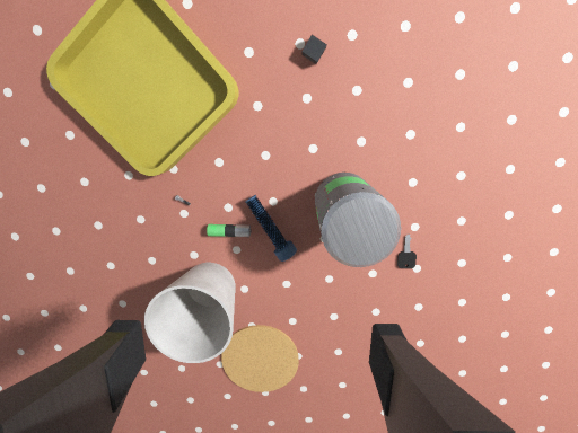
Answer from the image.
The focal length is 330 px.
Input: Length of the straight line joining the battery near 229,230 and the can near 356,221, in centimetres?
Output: 17.3 centimetres
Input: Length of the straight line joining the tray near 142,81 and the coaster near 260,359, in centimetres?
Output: 36.9 centimetres
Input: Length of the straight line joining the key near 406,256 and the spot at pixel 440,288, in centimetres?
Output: 6.4 centimetres
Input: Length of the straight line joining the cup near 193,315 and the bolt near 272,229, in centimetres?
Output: 14.7 centimetres
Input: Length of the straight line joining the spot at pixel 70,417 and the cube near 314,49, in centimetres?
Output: 34.2 centimetres
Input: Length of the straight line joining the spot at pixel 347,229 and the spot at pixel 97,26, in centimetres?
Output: 32.4 centimetres
